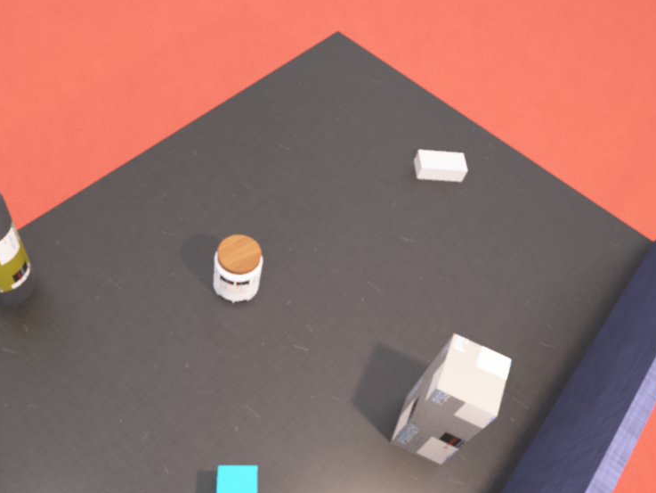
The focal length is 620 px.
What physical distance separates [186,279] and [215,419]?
0.754 feet

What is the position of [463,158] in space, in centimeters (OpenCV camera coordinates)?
(26.0, -17.0, 118.5)

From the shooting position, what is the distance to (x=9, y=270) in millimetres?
834

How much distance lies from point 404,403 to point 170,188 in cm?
53.0

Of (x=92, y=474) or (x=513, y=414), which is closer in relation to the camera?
(x=92, y=474)

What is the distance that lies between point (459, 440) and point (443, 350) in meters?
0.119

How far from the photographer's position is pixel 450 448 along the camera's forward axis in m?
0.813

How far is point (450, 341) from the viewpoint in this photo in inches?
29.57

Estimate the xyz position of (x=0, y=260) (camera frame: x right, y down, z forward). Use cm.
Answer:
(-43.1, 1.9, 80.8)

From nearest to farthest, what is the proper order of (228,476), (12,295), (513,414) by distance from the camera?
(228,476) < (12,295) < (513,414)

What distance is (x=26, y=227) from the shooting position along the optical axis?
97.0cm

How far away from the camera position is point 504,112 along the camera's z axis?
272.1cm

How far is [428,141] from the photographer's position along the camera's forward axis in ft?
4.075

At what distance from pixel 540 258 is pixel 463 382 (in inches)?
18.99

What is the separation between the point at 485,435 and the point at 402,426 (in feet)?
0.518

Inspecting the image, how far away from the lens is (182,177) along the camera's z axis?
1.080 meters

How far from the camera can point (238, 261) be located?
35.07 inches

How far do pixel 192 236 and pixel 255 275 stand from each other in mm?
168

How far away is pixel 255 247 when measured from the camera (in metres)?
0.910

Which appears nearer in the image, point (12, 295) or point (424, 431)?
point (424, 431)

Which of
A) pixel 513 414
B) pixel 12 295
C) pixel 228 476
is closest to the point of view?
pixel 228 476

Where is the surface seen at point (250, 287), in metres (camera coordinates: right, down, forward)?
(-0.117, 0.062, 0.930)
